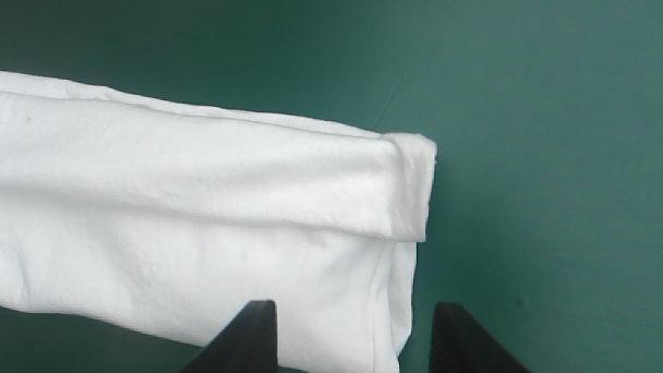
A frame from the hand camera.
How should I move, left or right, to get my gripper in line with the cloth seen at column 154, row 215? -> Left.
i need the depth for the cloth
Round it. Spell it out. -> Twenty-seven centimetres.
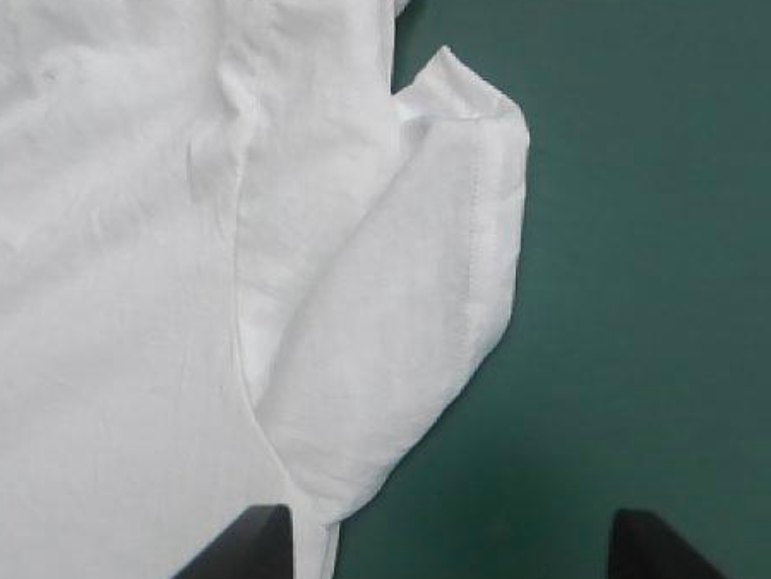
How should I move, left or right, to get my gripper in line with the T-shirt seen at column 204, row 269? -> Left.
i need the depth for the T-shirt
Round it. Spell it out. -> Thirty-one centimetres.
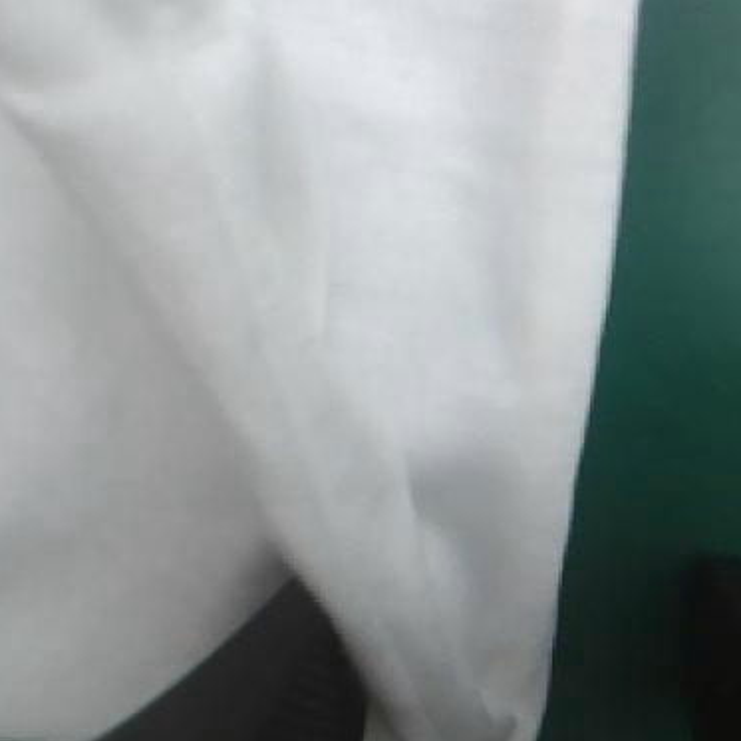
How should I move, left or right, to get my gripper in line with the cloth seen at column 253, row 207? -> Left.
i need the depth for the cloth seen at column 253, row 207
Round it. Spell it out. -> Nine centimetres.
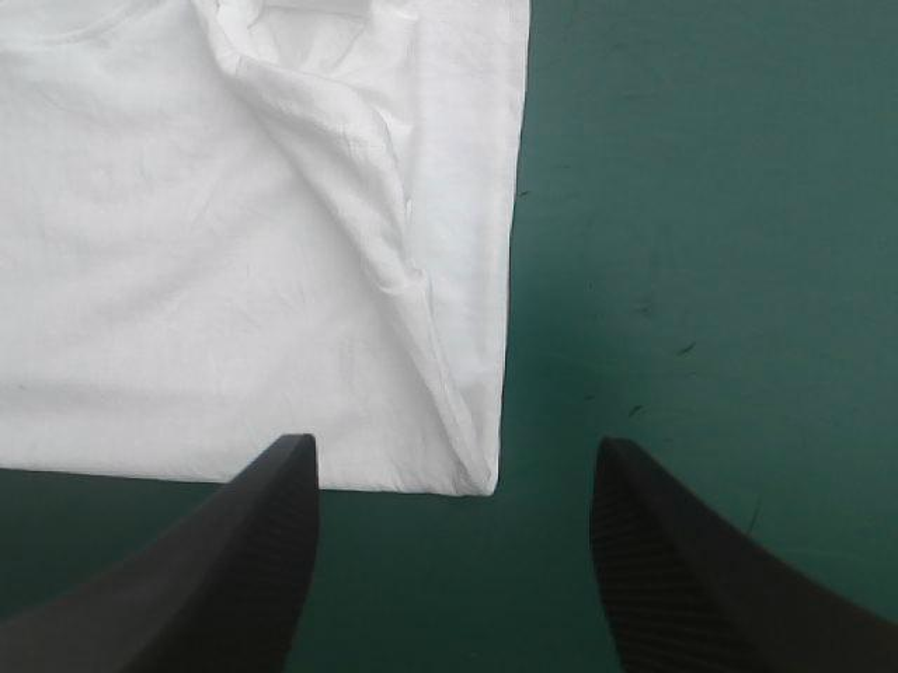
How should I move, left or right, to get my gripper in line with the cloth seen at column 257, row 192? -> Left.
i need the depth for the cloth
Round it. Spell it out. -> Thirty centimetres.
